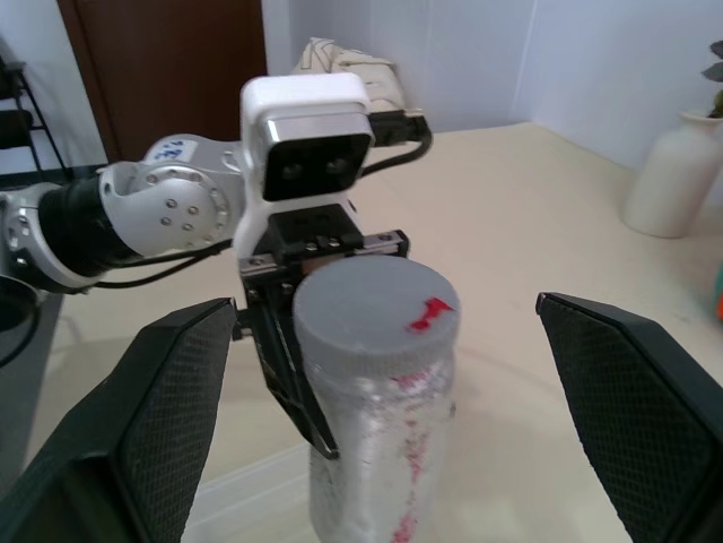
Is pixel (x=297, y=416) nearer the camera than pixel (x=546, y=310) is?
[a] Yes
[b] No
[b]

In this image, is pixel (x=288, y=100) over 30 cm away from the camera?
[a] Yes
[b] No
[b]

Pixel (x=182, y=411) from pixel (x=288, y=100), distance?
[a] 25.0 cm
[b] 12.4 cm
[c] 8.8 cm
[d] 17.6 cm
[b]

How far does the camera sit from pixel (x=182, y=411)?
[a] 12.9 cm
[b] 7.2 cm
[b]

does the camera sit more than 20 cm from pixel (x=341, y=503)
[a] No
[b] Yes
[a]

